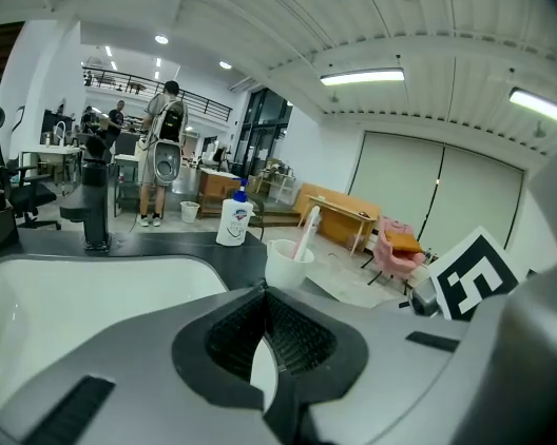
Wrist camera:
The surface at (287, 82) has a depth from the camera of 2.52 metres.
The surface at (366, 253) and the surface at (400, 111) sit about 3.01 metres from each other.
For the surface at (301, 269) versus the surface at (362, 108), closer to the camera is the surface at (301, 269).
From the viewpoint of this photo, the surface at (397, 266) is 1.81 metres away.
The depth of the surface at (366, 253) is 3.25 metres.
